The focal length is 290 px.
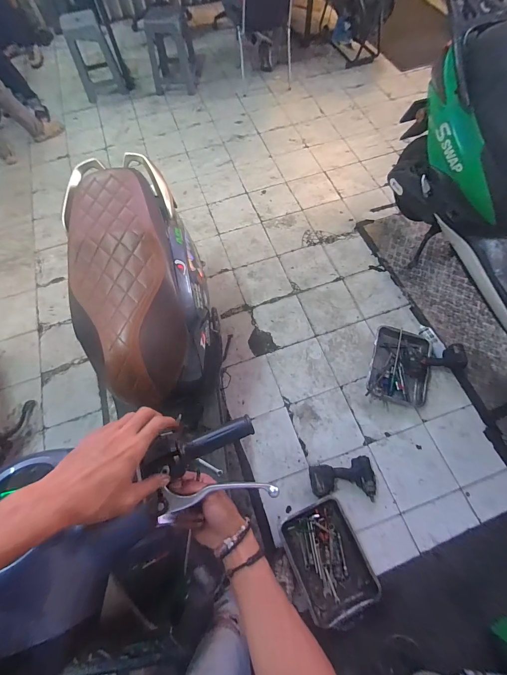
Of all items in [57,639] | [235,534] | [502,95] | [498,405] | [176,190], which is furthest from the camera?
[176,190]

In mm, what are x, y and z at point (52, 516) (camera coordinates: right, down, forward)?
(-200, 178, 286)

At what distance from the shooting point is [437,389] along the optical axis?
149.5 centimetres

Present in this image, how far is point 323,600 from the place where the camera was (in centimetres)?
115.9

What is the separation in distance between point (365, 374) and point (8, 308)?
2.16 meters

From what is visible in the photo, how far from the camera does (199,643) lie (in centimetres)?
68.8

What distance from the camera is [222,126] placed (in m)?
2.40

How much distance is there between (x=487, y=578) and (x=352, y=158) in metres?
2.60

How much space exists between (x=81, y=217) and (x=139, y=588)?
96.8cm

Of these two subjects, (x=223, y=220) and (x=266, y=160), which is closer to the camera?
(x=223, y=220)

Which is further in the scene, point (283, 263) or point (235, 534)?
point (283, 263)

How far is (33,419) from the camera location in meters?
1.50

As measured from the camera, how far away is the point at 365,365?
1.56 metres

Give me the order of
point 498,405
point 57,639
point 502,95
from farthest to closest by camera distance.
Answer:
point 498,405, point 502,95, point 57,639

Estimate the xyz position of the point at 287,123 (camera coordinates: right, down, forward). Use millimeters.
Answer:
(277, -1738, 2341)

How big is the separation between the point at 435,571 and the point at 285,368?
1.07 m

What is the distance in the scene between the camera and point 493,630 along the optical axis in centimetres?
109.9

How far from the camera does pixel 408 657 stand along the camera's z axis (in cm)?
107.4

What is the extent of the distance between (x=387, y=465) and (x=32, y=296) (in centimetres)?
222.0

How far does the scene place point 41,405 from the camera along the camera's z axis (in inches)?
60.36

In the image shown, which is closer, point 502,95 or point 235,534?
point 235,534

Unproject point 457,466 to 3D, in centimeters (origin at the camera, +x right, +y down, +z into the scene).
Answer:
(96.2, 61.0, 135.9)

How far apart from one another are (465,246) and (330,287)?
2.187 feet
